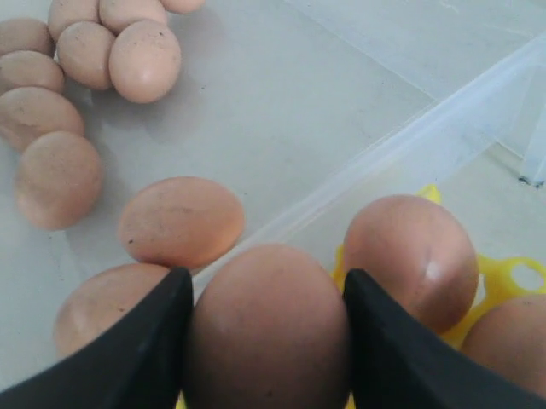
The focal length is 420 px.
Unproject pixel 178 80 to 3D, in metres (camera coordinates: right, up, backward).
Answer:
(-0.066, 0.077, -0.302)

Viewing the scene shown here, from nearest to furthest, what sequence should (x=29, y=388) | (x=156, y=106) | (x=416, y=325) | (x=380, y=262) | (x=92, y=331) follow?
1. (x=29, y=388)
2. (x=416, y=325)
3. (x=380, y=262)
4. (x=92, y=331)
5. (x=156, y=106)

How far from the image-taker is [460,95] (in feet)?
0.511

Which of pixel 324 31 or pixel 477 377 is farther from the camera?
pixel 324 31

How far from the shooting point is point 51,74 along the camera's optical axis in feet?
0.920

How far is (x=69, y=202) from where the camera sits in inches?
8.38

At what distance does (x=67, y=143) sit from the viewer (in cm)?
22.7

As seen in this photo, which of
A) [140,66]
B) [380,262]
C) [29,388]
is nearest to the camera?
[29,388]

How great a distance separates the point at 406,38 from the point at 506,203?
0.133 meters

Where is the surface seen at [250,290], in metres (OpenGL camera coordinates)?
(-0.005, -0.023, -0.093)

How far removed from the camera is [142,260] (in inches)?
7.24

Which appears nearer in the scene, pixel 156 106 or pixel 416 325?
pixel 416 325

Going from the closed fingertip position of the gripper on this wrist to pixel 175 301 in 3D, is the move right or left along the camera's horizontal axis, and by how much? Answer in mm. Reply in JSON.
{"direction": "left", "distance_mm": 22}

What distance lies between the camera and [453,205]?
20.3 cm

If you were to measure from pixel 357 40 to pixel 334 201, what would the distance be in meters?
0.178

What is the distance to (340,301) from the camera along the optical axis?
102mm

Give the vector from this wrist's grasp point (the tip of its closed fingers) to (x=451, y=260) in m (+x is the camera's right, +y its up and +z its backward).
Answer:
(0.054, 0.010, -0.006)

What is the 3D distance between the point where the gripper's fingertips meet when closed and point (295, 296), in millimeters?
30

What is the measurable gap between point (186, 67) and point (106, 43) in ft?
0.183

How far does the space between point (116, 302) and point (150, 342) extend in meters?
0.087

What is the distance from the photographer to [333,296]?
99 mm

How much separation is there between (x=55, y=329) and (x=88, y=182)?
8.0 centimetres

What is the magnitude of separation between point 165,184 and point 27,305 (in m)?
0.102

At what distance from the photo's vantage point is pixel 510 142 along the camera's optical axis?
208 mm

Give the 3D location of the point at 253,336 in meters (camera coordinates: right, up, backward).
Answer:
(-0.004, -0.031, -0.087)

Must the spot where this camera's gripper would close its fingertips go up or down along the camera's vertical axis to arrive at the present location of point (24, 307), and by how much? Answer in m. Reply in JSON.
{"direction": "down", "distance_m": 0.029}
